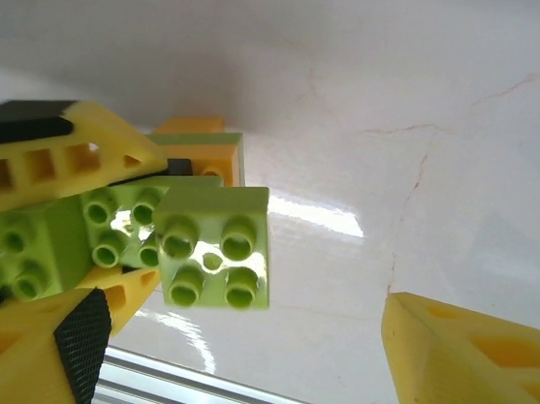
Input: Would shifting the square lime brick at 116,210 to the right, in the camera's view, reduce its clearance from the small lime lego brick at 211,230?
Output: yes
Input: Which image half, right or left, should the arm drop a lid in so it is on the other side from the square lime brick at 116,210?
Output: right
